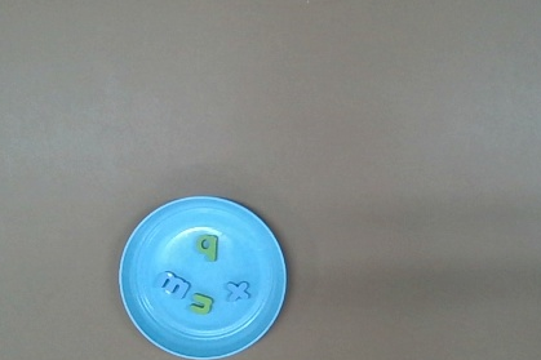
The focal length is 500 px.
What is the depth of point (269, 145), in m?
0.610
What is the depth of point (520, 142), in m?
0.618
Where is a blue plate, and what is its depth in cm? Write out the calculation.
Pixel: (200, 265)
Edge pixels: (119, 278), (285, 278)
Span in the image = 285 − 119 = 166 px
Physical span ≈ 20.0 cm
Distance from the camera = focal length × physical span ÷ span in the image = 500 × 20.0 ÷ 166 = 60.2 cm
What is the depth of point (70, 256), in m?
0.616
